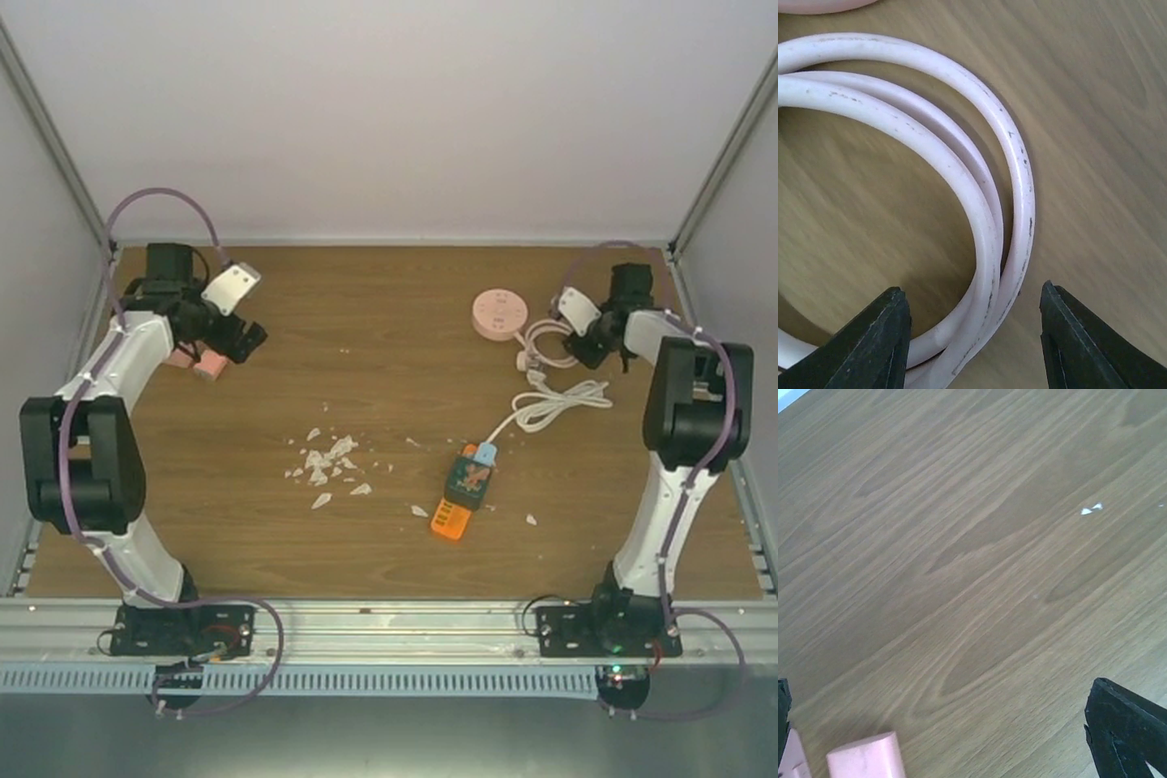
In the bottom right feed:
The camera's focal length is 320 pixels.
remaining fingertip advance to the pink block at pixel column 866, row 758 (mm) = 55
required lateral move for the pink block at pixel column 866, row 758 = left
